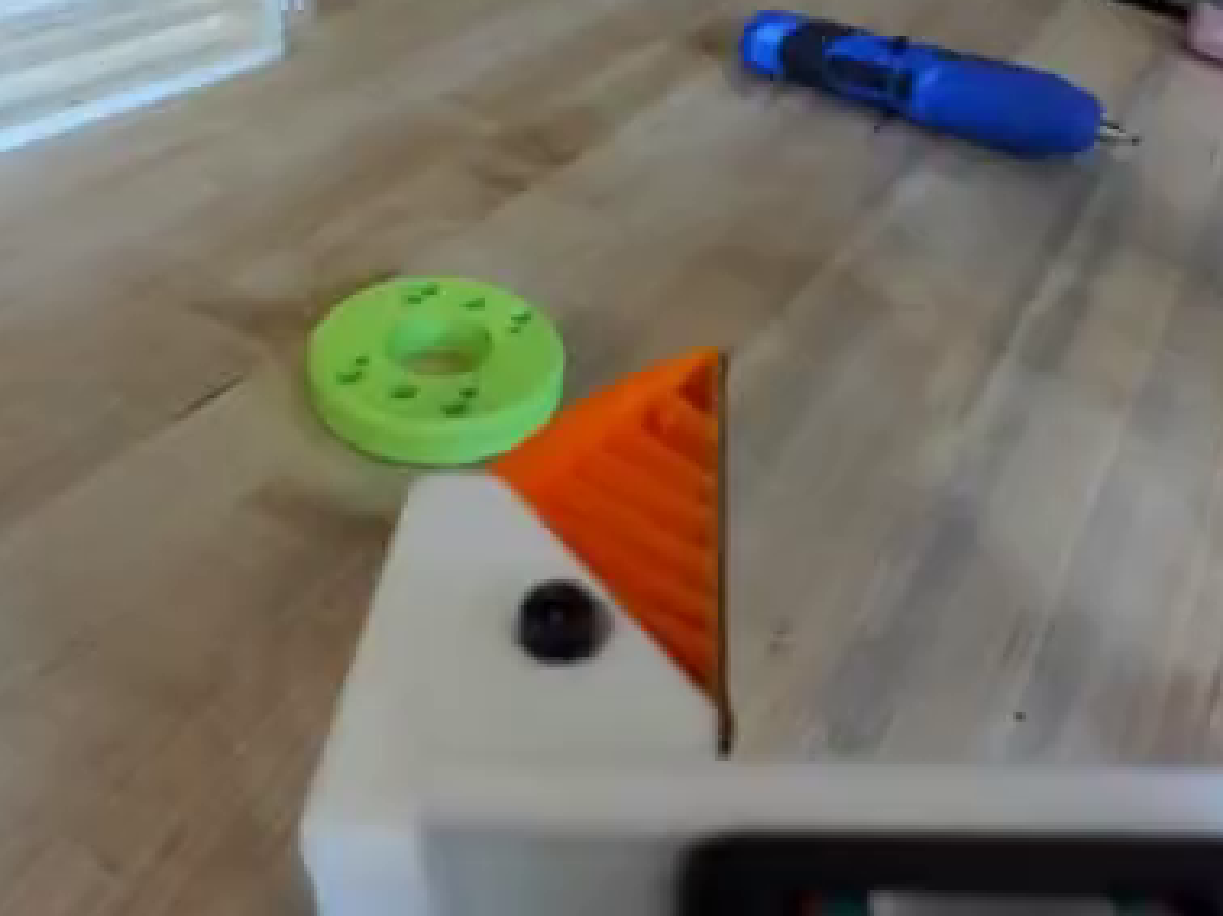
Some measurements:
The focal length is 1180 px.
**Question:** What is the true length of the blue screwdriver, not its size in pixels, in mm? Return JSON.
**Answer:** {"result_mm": 250}

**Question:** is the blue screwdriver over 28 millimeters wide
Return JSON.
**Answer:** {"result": true}

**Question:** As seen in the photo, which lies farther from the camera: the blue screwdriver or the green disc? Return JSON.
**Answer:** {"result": "blue screwdriver"}

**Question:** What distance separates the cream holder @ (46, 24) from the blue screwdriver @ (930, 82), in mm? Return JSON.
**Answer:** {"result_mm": 446}

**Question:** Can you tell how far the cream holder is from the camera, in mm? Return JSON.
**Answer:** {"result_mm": 547}

